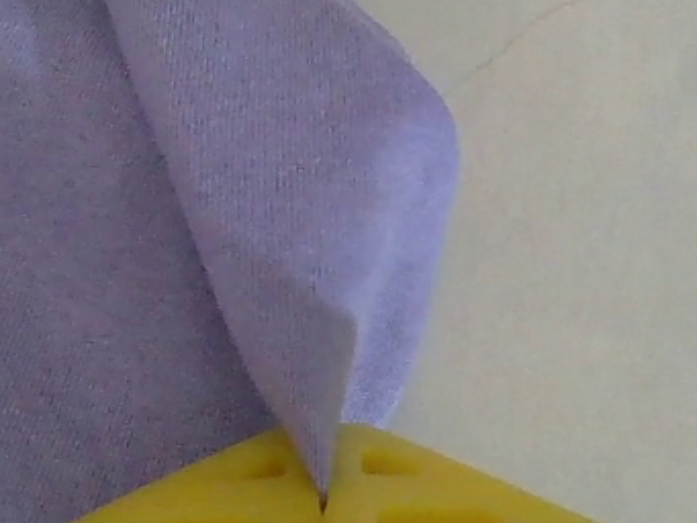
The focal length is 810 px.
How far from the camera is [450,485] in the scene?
3.10 inches

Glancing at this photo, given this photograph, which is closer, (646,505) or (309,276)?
(309,276)

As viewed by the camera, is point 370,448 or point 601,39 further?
point 601,39

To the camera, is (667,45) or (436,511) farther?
(667,45)

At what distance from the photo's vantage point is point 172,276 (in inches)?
4.27

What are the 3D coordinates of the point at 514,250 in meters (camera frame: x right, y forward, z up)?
(0.026, 0.130, 0.002)

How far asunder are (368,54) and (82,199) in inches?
1.75

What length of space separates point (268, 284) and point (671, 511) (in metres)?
0.065

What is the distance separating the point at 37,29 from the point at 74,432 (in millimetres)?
60

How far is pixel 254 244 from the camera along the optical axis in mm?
94

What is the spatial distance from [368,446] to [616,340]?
5.5 cm

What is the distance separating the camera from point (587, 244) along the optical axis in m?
0.133

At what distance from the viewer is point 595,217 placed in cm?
13.6

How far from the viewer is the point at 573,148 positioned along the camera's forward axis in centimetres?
14.1

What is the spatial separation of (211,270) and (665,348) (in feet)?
0.236

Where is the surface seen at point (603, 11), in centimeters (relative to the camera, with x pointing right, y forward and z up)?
(5.1, 15.9, 5.0)

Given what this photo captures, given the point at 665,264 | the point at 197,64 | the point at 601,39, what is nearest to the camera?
the point at 197,64

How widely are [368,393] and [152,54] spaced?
0.052 m

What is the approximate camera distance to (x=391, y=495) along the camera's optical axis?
77mm

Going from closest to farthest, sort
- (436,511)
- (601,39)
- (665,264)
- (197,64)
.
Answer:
(436,511)
(197,64)
(665,264)
(601,39)

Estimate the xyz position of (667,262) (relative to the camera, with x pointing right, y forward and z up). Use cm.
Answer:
(5.2, 13.4, 0.0)

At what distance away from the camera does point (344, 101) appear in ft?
0.326

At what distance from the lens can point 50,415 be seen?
0.328 ft
